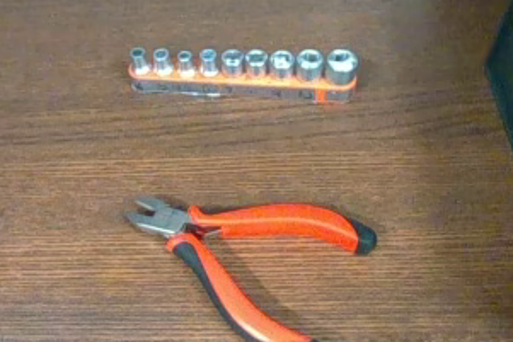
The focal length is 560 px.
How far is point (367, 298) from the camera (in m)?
0.233
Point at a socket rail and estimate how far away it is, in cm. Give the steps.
Position in the image: (229, 74)
Edges: (130, 74), (355, 76)
Apparent size = sqrt((355 - 130)^2 + (76 - 74)^2) = 225 px
Actual size: about 11.8 cm
Depth = focal length * actual size / apparent size = 560 * 11.8 / 225 = 29.4 cm
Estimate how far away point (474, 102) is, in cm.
28.7
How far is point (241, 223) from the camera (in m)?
0.245
